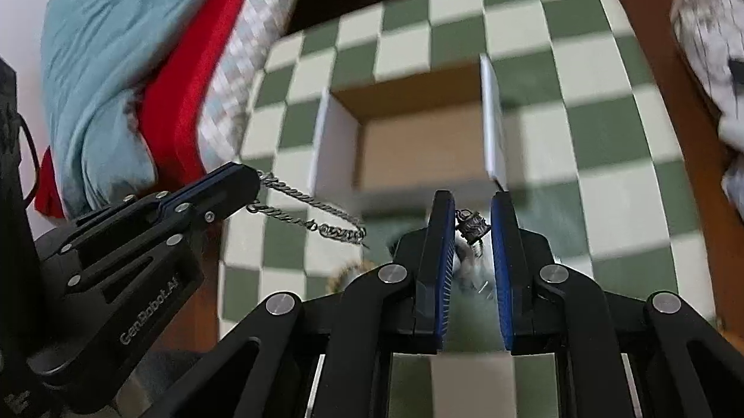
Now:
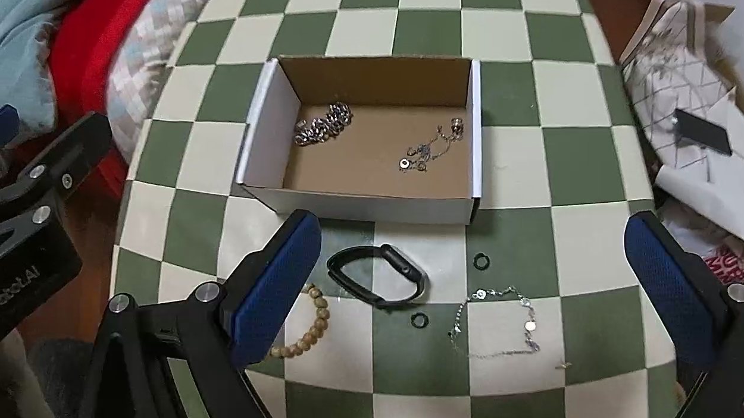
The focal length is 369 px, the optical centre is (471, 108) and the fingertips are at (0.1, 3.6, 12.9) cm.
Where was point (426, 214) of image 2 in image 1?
[459, 195]
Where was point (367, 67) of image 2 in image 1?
[399, 85]
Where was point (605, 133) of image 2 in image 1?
[628, 100]
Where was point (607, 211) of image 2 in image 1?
[632, 172]
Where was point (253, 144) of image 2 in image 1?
[319, 163]
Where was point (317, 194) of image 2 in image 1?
[377, 194]
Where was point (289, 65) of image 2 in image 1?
[340, 95]
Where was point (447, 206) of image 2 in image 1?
[475, 188]
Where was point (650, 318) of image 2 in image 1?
[683, 270]
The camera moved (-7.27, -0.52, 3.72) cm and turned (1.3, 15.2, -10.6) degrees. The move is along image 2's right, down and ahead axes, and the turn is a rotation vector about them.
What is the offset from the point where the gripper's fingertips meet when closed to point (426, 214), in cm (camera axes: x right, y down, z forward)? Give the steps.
In image 1: (459, 195)
Lens distortion: small
With the camera's turn undone = (459, 195) rotated by (-1.3, -15.2, 10.6) degrees = (340, 195)
Parallax in x = 340 - 426 = -86 px
Pixels from centre = 340 - 471 = -131 px
Depth = (focal length * move right - pixels from centre * move ahead) / parallax = (369 * (-7.27) - (-131) * 3.72) / (-86) = (-2682.63 - (-487.32)) / (-86) = -2195.31 / (-86) = 25.5 cm
Right of the camera ≈ -3.2 cm
Down from the camera ≈ 7.6 cm
From the fingertips = (right, down, depth) - fingertips = (-3.2, 7.6, 25.5) - (0.1, 3.6, 12.9) = (-3.3, 4.0, 12.6) cm
Would closing now pinch that exact spot? no
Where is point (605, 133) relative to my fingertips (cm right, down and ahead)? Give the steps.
In image 1: (628, 100)
Lens distortion: small
With the camera's turn undone = (628, 100) rotated by (-1.3, -15.2, 10.6) degrees = (521, 127)
Parallax in x = 521 - 605 = -84 px
Pixels from centre = 521 - 471 = 50 px
Depth = (focal length * move right - pixels from centre * move ahead) / parallax = (369 * (-7.27) - 50 * 3.72) / (-84) = (-2682.63 - 186) / (-84) = -2868.63 / (-84) = 34.2 cm
Right of the camera ≈ 13.0 cm
Down from the camera ≈ 2.4 cm
From the fingertips = (right, down, depth) - fingertips = (13.0, 2.4, 34.2) - (0.1, 3.6, 12.9) = (12.9, -1.2, 21.3) cm
Would closing now pinch that exact spot? no
